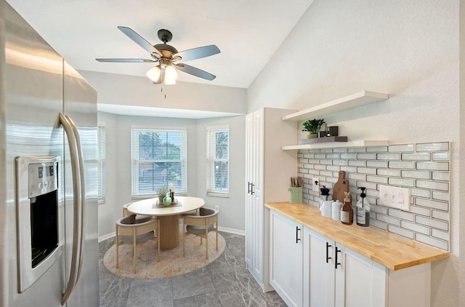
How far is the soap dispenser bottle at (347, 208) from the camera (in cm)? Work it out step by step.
Endpoints: (346, 191), (346, 224)
Actual size ≈ 26.4 cm
Apparent size = 224 − 191 = 33 px
Focal length ≈ 210 px
Distance from the camera = focal length × actual size ÷ apparent size = 210 × 26.4 ÷ 33 = 168.0 cm
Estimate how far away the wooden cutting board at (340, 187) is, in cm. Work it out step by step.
Endpoints: (342, 170), (340, 201)
Actual size ≈ 28.4 cm
Apparent size = √((342 − 340)² + (201 − 170)²) = 31 px
Distance from the camera = focal length × actual size ÷ apparent size = 210 × 28.4 ÷ 31 = 192.4 cm
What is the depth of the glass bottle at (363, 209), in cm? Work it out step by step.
Endpoints: (363, 187), (363, 226)
Actual size ≈ 31.1 cm
Apparent size = 226 − 187 = 39 px
Distance from the camera = focal length × actual size ÷ apparent size = 210 × 31.1 ÷ 39 = 167.5 cm
